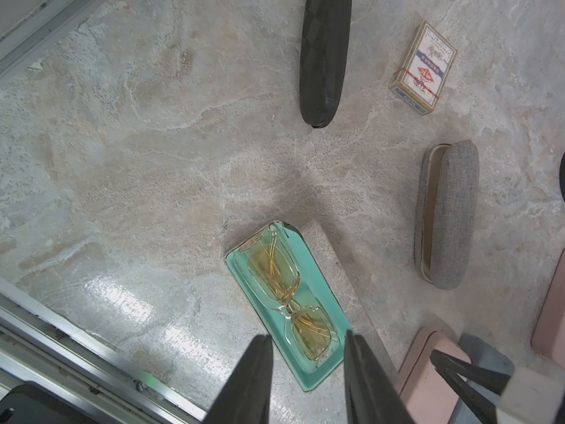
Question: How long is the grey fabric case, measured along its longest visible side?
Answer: 0.156 meters

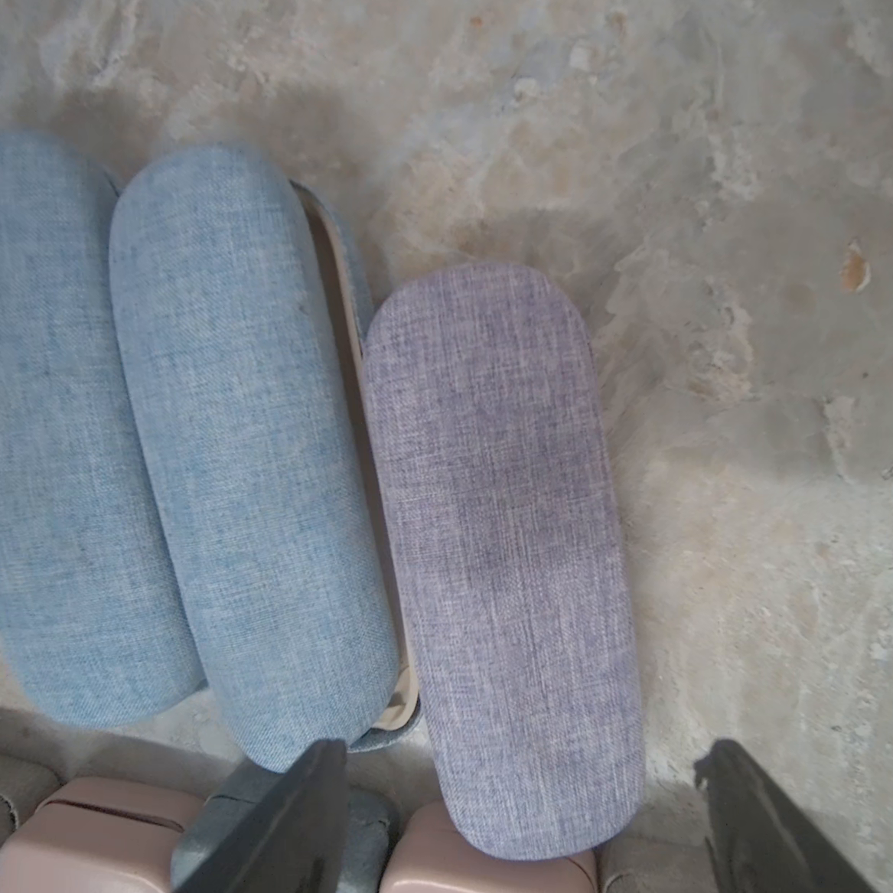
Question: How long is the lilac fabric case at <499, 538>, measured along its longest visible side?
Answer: 0.155 meters

